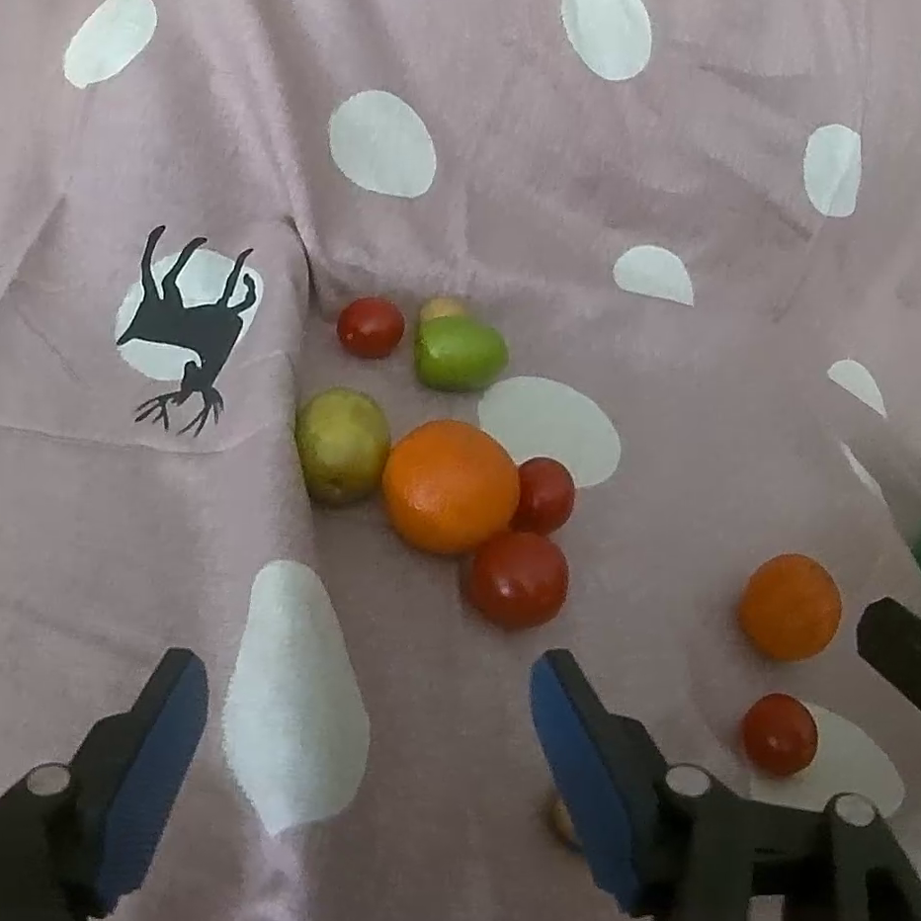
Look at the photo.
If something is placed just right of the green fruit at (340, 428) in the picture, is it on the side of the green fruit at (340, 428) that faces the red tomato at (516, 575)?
Yes.

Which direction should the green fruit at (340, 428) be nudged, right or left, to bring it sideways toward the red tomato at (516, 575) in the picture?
Right.

